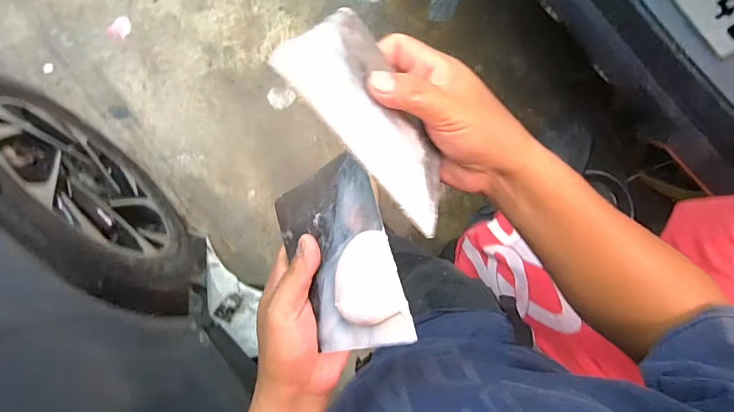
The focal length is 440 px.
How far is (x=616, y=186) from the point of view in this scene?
1.266m

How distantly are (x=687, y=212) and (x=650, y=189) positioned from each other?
0.785m

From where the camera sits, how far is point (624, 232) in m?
0.354

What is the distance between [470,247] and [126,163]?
1.051 metres

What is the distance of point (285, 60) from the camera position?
0.747 ft

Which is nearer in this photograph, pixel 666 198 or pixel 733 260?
pixel 733 260

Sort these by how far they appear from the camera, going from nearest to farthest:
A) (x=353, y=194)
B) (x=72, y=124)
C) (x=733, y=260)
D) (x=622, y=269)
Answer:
(x=353, y=194) < (x=622, y=269) < (x=733, y=260) < (x=72, y=124)

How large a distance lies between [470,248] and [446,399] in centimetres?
76.2

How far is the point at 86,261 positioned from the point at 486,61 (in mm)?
1288

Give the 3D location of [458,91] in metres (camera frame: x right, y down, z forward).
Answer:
(0.062, -0.077, 0.296)

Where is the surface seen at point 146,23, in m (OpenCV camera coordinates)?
(-0.704, -0.583, 1.402)

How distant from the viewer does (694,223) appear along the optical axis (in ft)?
2.331

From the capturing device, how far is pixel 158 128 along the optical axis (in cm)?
140.9

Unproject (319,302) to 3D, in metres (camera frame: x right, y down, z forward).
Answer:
(-0.037, 0.075, 0.342)

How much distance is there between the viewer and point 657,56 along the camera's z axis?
34.42 inches

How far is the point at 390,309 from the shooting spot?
0.297 m

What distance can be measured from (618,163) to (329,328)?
4.690 ft

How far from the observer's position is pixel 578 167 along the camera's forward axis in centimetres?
116.7

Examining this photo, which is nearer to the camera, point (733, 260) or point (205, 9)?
point (733, 260)

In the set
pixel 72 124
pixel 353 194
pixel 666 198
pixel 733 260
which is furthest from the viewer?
pixel 666 198

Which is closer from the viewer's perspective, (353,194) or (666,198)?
(353,194)

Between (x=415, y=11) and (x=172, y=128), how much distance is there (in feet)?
2.895

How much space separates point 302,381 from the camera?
32.9 centimetres
